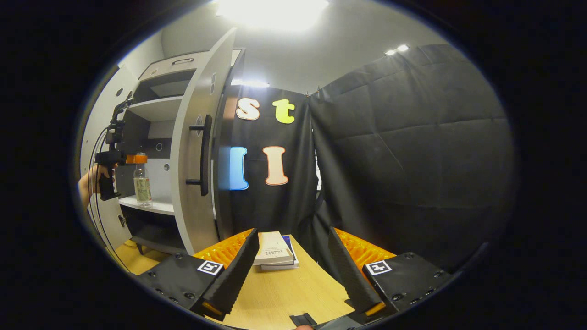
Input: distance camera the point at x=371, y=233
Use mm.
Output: About 642 millimetres.
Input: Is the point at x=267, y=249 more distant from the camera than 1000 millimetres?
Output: Nope.
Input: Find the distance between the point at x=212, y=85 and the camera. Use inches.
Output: About 10.2 inches.
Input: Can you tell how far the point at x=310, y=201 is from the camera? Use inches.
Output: About 42.8 inches.
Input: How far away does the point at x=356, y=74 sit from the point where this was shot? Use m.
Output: About 0.753 metres.
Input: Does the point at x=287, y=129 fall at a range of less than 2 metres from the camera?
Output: Yep.
